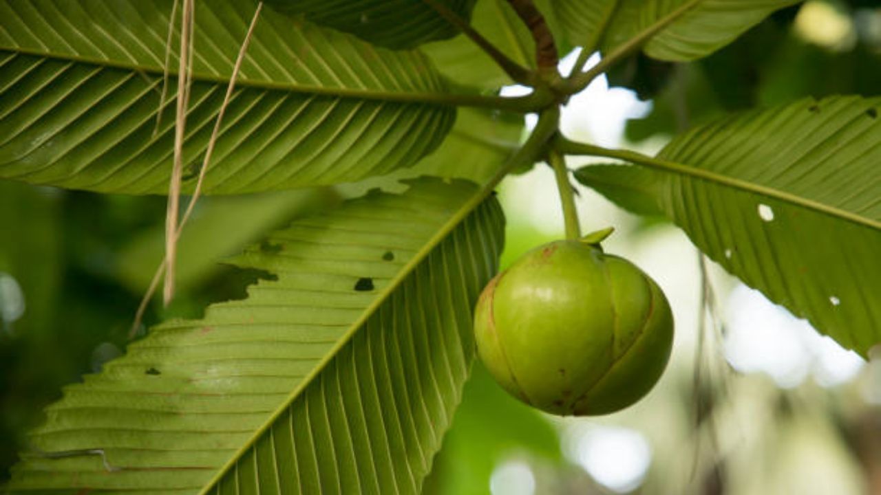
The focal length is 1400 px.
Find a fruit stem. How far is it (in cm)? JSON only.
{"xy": [566, 194], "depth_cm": 66.4}
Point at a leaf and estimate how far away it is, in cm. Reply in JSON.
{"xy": [295, 366], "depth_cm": 63.0}
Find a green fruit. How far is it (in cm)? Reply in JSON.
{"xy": [575, 331], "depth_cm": 59.0}
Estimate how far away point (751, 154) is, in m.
0.656
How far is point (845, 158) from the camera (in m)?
0.649
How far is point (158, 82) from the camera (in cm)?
62.3
